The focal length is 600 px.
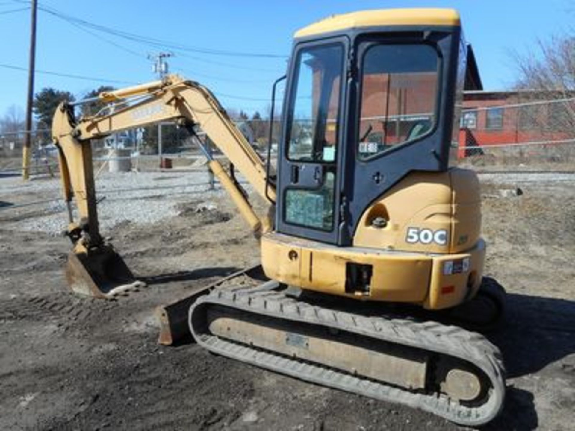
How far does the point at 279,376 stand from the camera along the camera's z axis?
15.7 ft

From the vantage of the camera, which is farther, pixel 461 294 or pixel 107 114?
pixel 107 114

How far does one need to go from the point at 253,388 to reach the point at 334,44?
266 cm

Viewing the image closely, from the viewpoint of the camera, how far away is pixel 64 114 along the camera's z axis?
7051mm

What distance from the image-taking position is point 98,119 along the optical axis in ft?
22.2

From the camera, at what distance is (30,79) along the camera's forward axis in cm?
2548

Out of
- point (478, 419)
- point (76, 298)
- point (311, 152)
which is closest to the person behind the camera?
point (478, 419)

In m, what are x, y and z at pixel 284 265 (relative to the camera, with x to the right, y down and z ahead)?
(-0.03, 0.39, 4.73)

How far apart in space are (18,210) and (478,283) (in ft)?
37.8

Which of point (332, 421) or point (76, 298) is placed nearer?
point (332, 421)

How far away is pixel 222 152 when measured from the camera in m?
6.14

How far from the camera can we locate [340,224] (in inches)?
179

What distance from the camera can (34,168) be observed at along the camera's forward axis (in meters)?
23.7

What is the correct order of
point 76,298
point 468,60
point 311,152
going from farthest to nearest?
point 76,298 > point 468,60 > point 311,152

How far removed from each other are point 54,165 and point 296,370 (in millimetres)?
21976

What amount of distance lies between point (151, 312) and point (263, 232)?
1.60 m

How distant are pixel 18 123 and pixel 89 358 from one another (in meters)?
77.2

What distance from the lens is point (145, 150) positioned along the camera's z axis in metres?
31.5

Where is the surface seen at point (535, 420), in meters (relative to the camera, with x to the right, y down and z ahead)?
(1.71, 1.41, 4.12)

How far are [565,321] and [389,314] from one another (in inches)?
98.4

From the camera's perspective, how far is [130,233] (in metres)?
10.7

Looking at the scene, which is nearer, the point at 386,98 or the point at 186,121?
the point at 386,98

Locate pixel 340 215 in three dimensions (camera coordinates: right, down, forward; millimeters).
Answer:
(400, -1, 4535)
